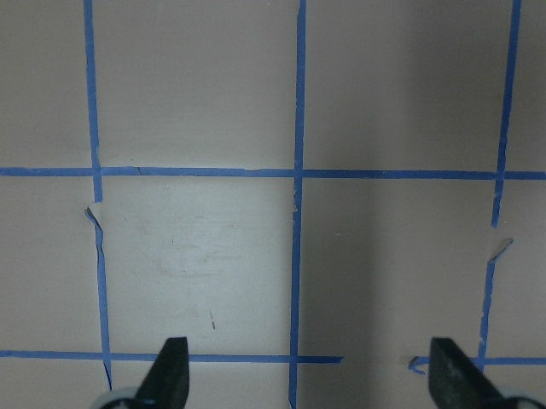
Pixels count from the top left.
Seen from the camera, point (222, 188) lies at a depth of 477 millimetres.
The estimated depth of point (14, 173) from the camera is 476 millimetres.
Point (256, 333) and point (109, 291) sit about 192 millimetres from each other.
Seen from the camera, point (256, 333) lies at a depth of 505 millimetres.
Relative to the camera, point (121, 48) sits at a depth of 453 millimetres.
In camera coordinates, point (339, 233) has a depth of 485 millimetres.
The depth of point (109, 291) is 498 millimetres.
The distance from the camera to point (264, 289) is 496 millimetres.
